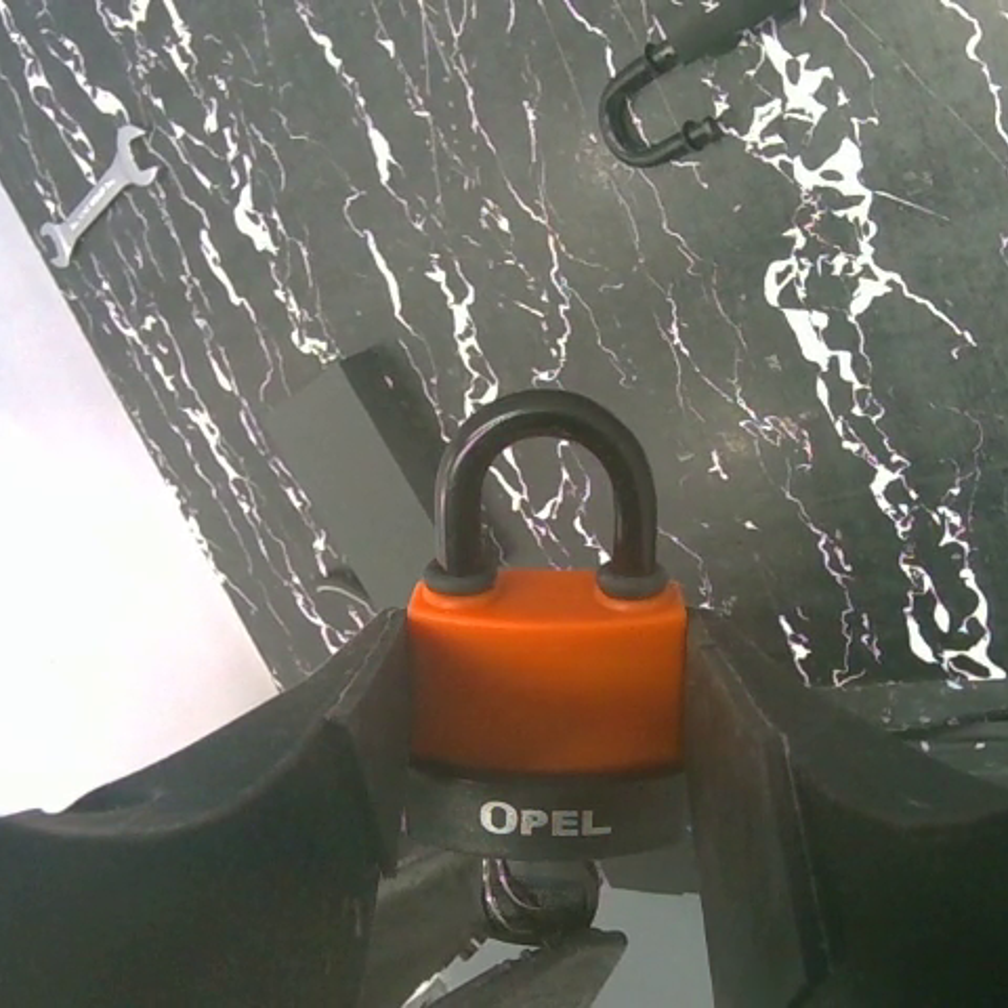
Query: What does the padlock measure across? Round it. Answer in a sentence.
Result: The width of the padlock is 4 centimeters.
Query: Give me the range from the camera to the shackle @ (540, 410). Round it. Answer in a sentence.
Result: The shackle @ (540, 410) is at a depth of 13 centimeters.
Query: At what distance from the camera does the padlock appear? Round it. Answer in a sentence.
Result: By my estimate, the padlock is 13 centimeters from the camera.
